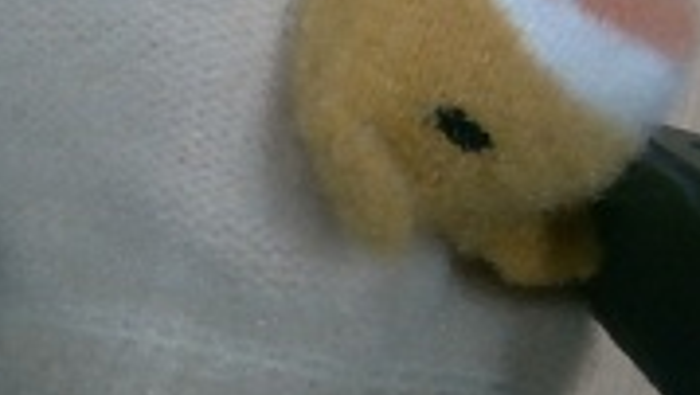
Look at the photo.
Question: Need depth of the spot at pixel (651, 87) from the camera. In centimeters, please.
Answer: 7.6 centimeters

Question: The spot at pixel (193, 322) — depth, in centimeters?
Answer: 8.2 centimeters

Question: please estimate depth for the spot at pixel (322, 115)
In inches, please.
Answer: 3.1 inches

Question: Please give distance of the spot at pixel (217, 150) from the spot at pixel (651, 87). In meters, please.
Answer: 0.038 meters

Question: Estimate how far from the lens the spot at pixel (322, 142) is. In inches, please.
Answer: 3.1 inches

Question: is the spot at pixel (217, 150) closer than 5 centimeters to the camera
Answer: No

